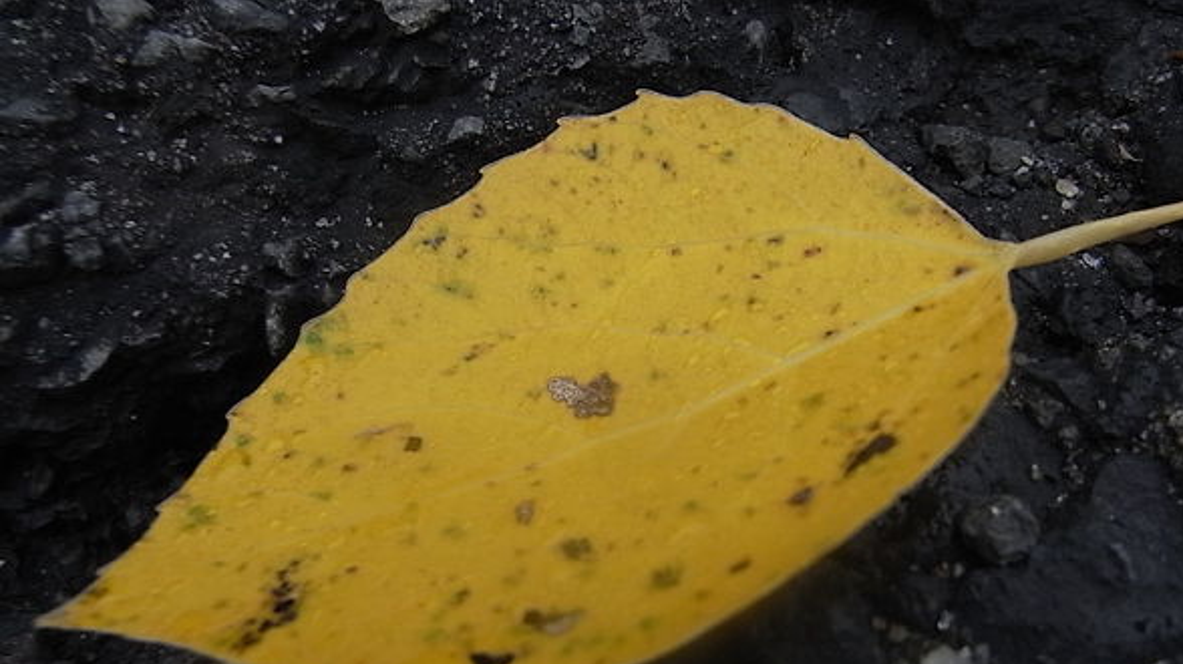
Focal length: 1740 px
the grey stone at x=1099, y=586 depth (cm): 10.5
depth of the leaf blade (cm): 10.8
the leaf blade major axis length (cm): 6.1
